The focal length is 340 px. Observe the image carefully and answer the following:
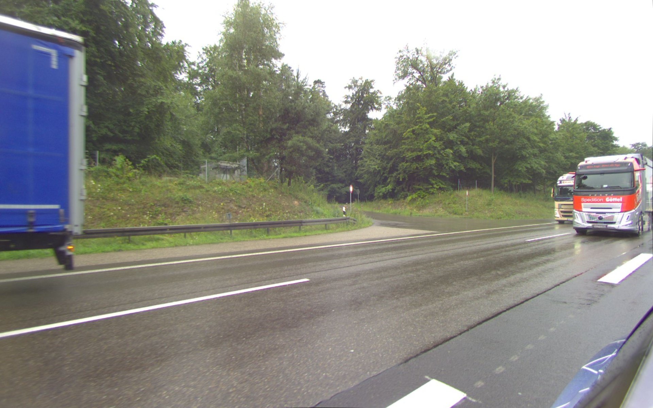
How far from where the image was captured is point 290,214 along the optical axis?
18937 mm

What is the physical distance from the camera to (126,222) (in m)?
13.6

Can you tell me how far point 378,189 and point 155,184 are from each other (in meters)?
33.0

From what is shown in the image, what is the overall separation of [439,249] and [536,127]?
133 feet

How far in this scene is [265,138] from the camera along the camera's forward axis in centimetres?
2254

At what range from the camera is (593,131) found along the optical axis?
208 feet

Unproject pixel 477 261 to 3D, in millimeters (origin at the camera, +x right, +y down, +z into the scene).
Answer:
(3929, 1497, 8545)

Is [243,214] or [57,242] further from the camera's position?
[243,214]

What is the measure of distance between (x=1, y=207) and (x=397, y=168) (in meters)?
45.1

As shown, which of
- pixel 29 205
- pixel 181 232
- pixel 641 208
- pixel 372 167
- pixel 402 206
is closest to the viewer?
pixel 29 205

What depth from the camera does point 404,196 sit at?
40142 mm

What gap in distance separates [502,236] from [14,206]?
16.1m

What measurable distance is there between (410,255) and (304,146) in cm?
1180

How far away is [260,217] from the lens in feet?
57.9

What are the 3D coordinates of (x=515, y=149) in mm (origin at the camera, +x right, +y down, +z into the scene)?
(22845, -5747, 39918)

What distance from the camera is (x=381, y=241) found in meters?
13.0

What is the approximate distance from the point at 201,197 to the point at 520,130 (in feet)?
118

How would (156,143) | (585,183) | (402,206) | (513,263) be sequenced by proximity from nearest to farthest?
1. (513,263)
2. (585,183)
3. (156,143)
4. (402,206)

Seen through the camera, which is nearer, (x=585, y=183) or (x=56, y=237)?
(x=56, y=237)

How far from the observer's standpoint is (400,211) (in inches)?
1442

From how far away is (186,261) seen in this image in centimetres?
875

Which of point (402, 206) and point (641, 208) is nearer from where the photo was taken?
point (641, 208)

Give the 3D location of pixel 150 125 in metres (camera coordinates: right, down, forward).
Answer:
(-9.06, -3.81, 17.87)
